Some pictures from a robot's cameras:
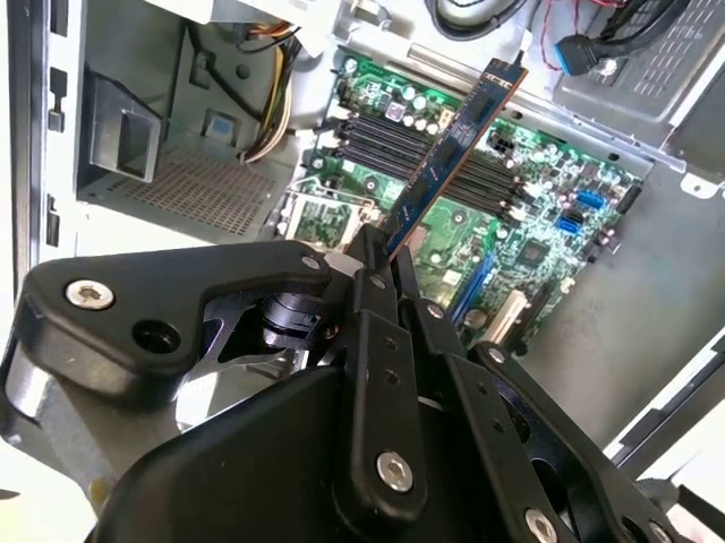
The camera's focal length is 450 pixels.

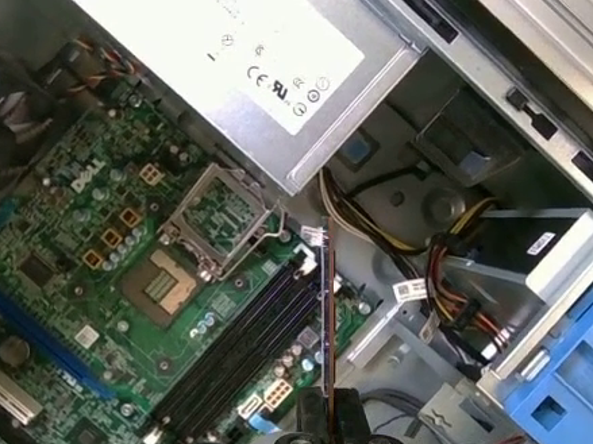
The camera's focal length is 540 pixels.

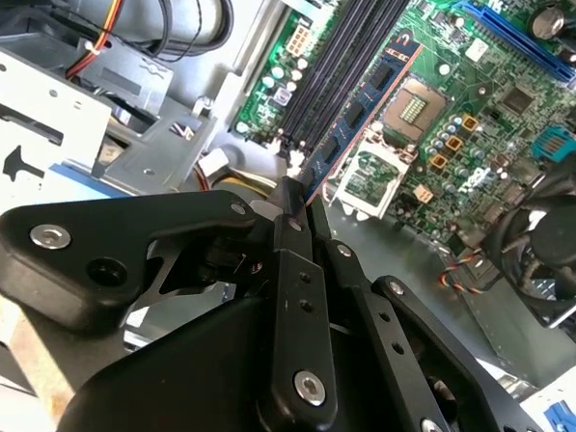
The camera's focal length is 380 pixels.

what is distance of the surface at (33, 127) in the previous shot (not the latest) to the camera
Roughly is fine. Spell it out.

twenty-seven centimetres

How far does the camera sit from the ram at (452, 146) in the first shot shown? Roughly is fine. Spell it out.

fourteen centimetres

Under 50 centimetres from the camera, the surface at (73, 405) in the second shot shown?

yes

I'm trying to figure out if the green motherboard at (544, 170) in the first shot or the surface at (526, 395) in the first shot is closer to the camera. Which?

the surface at (526, 395) in the first shot

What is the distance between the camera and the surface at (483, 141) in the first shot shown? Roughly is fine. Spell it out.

thirty-three centimetres

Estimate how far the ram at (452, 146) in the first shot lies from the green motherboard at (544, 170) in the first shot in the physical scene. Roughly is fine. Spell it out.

twenty-two centimetres

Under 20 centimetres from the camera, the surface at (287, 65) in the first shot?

no

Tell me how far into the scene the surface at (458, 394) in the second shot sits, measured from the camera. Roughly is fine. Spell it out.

thirty-two centimetres

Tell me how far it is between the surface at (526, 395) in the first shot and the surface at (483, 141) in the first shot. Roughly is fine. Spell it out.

twenty-six centimetres

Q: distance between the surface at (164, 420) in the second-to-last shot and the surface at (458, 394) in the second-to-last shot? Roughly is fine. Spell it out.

nineteen centimetres

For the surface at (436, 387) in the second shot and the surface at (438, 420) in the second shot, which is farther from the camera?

the surface at (436, 387) in the second shot

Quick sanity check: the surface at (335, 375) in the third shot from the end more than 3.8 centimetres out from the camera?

yes

